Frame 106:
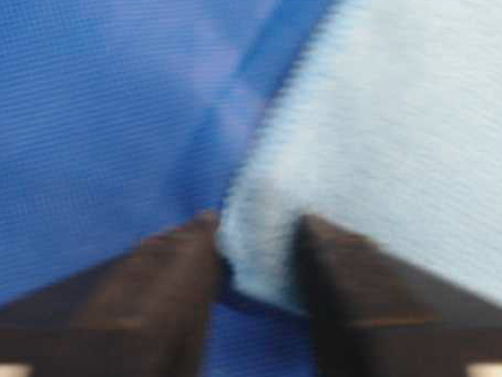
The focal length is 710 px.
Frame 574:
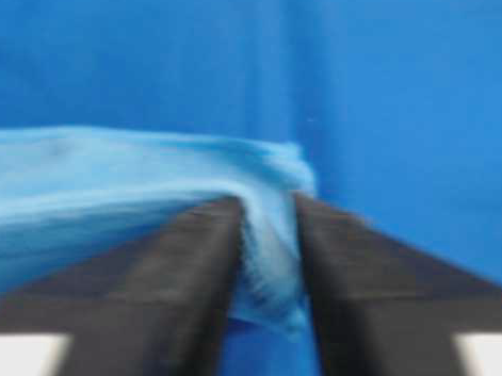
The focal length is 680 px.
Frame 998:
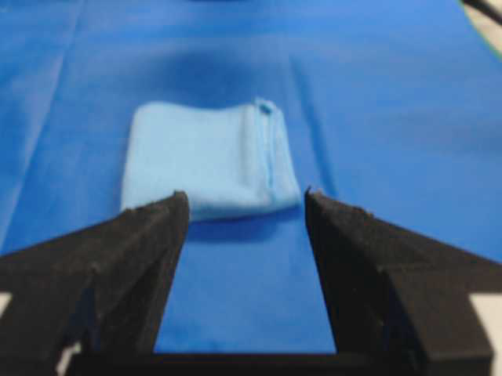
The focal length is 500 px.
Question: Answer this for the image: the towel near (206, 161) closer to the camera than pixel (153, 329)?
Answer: no

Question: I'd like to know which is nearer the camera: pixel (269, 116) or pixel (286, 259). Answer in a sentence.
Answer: Comparing pixel (269, 116) with pixel (286, 259), the nearer to the camera is pixel (286, 259).

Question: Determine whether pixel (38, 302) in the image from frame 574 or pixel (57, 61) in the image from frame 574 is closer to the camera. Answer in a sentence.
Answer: Measured from the camera, the closer of pixel (38, 302) in the image from frame 574 and pixel (57, 61) in the image from frame 574 is pixel (38, 302) in the image from frame 574.

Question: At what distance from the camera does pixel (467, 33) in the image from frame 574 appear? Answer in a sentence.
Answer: The camera sees pixel (467, 33) in the image from frame 574 at a depth of 26.7 centimeters.

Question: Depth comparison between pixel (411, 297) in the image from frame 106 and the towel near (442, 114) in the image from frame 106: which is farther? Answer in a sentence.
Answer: Between pixel (411, 297) in the image from frame 106 and the towel near (442, 114) in the image from frame 106, the object deeper in the scene is the towel near (442, 114) in the image from frame 106.

